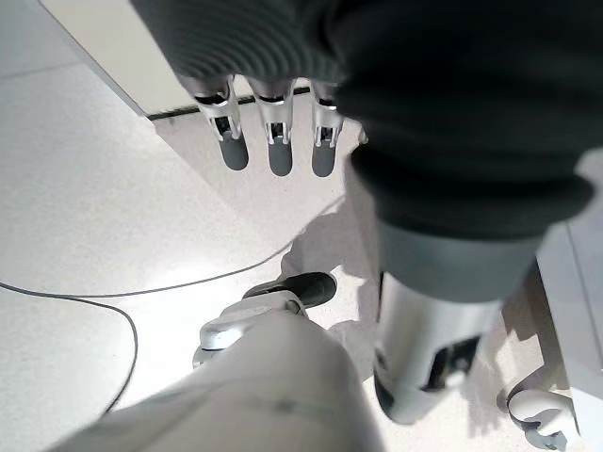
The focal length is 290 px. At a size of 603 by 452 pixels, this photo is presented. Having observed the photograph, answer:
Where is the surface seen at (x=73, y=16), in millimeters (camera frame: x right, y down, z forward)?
(-294, -305, 387)

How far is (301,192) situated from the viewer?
2.034ft

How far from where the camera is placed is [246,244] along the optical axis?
0.604 metres

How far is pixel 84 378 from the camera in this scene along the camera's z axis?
0.570m

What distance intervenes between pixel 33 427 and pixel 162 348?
0.938ft

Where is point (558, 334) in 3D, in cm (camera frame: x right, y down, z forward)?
(48.1, 15.9, 53.8)

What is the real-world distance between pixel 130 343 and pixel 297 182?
0.466m

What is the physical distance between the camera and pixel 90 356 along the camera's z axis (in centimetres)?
57.2

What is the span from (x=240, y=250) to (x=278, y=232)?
88mm

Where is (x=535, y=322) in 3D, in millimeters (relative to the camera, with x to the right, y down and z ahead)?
(486, 151, 596)

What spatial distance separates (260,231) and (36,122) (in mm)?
516

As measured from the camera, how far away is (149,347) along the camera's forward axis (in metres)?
0.578

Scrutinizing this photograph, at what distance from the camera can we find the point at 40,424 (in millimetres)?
566

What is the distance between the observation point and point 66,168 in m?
0.600

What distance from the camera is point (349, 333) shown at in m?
0.610

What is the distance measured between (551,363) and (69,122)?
110.5 cm

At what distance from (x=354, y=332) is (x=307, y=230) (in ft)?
0.782

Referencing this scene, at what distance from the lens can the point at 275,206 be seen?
616 mm
